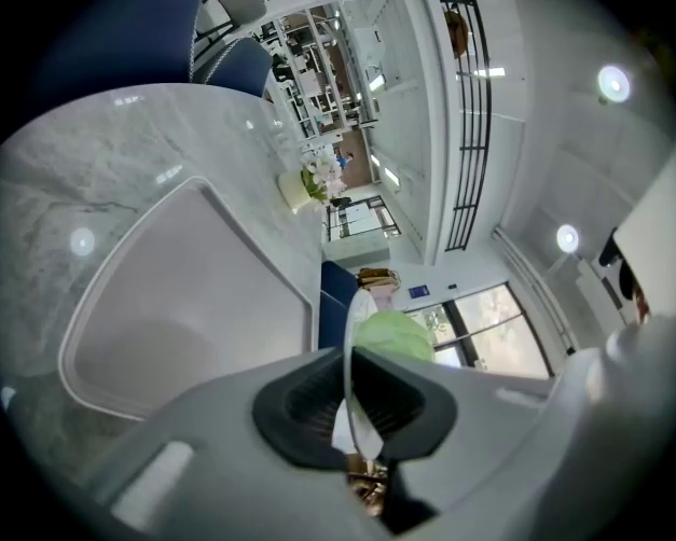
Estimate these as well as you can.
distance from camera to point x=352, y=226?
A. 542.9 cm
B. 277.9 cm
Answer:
A
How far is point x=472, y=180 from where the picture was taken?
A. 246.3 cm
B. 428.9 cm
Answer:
A
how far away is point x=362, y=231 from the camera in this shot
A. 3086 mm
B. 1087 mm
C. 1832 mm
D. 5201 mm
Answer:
D
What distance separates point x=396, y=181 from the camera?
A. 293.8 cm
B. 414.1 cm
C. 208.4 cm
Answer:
B
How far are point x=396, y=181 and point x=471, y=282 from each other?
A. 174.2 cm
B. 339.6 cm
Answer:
B
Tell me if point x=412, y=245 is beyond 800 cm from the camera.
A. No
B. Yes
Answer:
A
